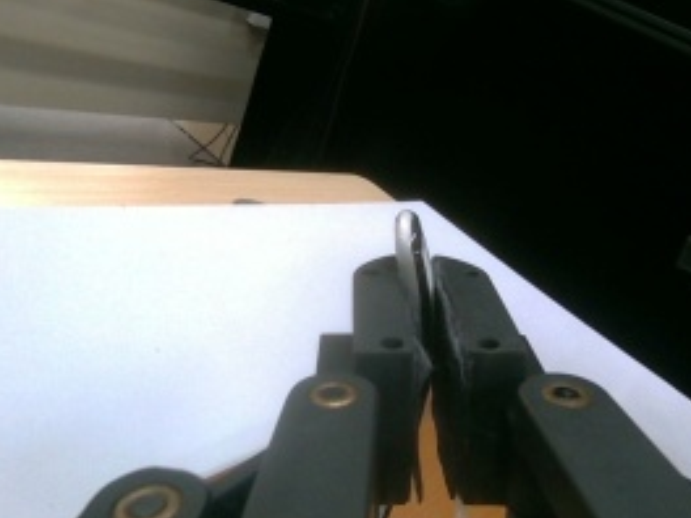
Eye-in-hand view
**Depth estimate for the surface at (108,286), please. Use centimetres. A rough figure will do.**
34 centimeters

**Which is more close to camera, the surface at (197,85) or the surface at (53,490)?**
the surface at (53,490)

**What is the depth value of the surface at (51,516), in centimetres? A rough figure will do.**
22 centimeters

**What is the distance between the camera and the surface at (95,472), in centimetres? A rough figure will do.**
24 centimeters

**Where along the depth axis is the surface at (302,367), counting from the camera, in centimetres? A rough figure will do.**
35 centimeters

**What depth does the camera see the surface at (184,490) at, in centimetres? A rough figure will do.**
6 centimeters

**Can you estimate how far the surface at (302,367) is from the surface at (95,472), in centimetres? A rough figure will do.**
14 centimeters

